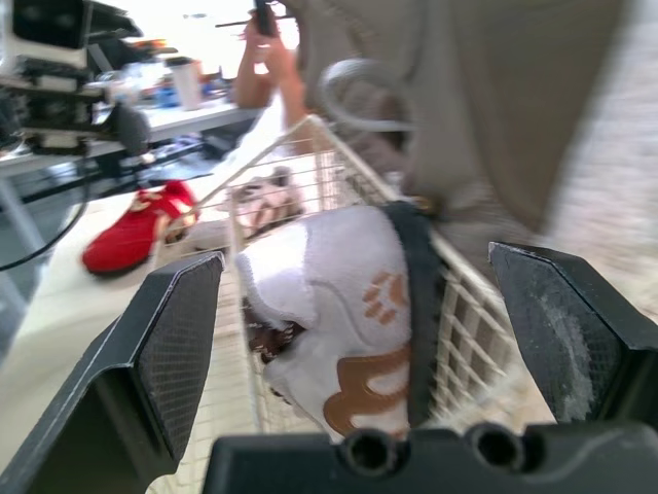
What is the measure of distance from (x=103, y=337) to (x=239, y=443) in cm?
3.3

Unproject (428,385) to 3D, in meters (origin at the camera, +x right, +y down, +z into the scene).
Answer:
(0.045, 0.063, 0.181)

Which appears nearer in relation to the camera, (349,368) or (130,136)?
(349,368)

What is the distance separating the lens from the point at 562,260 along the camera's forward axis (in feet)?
0.250

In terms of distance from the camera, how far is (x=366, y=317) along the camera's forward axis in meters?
0.160

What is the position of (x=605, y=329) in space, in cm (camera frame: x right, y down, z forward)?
(4.3, 1.3, 6.2)

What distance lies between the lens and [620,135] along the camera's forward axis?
105 millimetres

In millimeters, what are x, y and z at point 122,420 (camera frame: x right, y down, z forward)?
(-32, 27, 61)

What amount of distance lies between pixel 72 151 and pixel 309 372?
0.228 meters

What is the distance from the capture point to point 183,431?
0.243ft

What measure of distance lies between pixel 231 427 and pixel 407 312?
196 mm

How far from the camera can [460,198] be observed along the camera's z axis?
5.97 inches

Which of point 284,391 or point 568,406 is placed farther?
point 284,391

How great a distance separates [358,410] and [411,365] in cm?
3.0

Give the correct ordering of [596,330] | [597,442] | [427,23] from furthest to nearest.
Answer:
[427,23] → [596,330] → [597,442]

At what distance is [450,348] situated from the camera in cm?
18.9

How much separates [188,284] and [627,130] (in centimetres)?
11.6

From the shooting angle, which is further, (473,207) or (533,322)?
(473,207)

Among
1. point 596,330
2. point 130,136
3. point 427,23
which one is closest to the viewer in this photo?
point 596,330

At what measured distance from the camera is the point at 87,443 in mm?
55

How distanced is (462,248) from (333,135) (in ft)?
0.463

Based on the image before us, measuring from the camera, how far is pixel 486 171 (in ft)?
0.444

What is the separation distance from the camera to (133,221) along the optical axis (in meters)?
0.499
